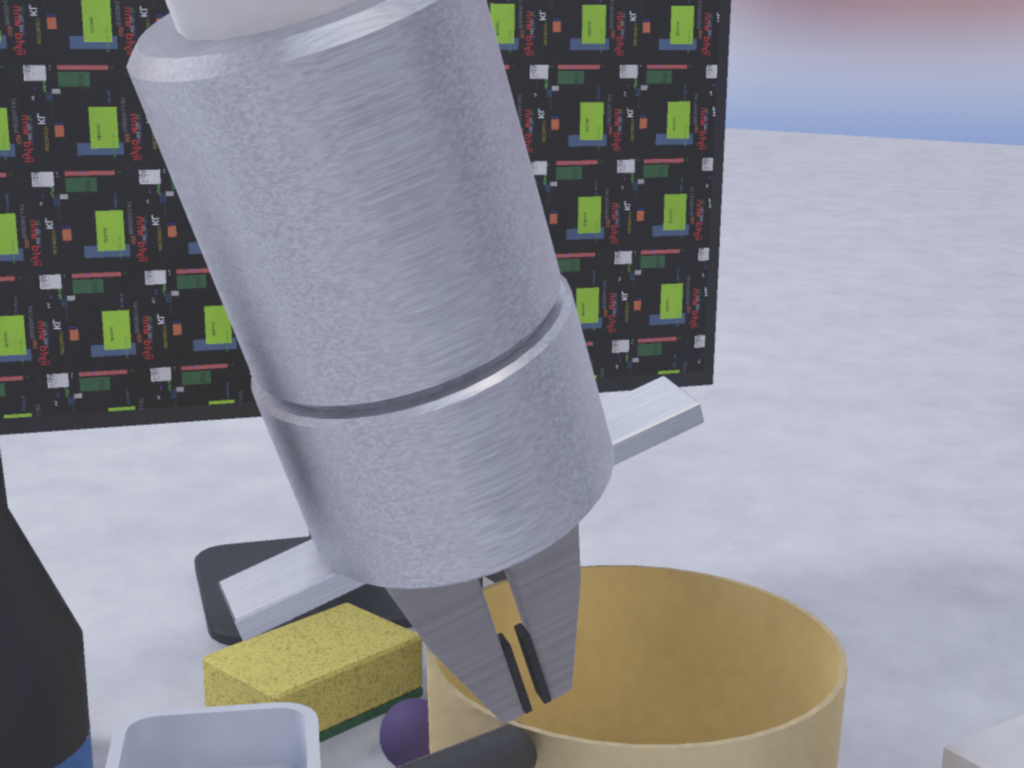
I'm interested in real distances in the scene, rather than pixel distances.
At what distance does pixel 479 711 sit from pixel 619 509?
59.8cm

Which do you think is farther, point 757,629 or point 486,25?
point 757,629

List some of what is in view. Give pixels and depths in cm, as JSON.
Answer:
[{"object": "ball", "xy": [405, 731], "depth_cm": 75.9}]

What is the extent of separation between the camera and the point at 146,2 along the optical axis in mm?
888

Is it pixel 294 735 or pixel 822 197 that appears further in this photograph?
pixel 822 197

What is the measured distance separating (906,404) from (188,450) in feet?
2.51

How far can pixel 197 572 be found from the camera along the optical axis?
103.1 centimetres

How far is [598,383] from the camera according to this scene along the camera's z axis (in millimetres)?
1044

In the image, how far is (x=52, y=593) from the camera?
19.63 inches

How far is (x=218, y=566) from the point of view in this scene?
1.04 meters

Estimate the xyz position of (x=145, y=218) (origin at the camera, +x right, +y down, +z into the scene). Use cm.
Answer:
(-24.0, -10.9, 92.0)

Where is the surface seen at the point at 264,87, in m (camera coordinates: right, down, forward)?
(-0.041, -0.049, 0.231)

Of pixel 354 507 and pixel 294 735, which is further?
pixel 294 735

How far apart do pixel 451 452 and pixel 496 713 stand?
96 mm

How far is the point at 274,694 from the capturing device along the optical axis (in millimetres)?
779

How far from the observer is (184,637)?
943 mm

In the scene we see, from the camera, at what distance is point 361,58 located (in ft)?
0.76

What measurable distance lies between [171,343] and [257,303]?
711 millimetres
